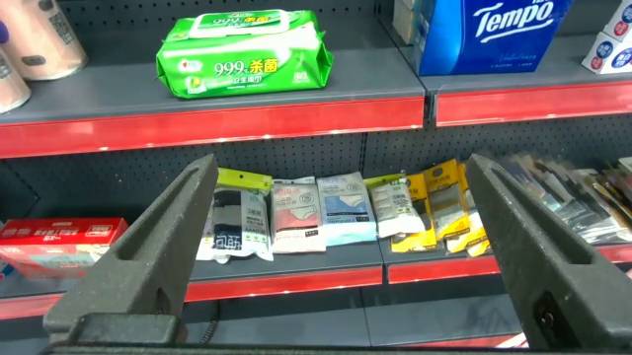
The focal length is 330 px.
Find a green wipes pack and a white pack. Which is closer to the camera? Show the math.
Green wipes pack: at (251, 52), depth ≈ 36.6 cm
White pack: at (299, 238), depth ≈ 71.4 cm
Comparison: 36.6 < 71.4
Answer: green wipes pack
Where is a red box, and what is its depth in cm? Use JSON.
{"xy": [53, 247], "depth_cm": 62.5}
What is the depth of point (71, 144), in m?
0.39
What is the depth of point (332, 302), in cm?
106.1
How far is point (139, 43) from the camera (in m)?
0.54
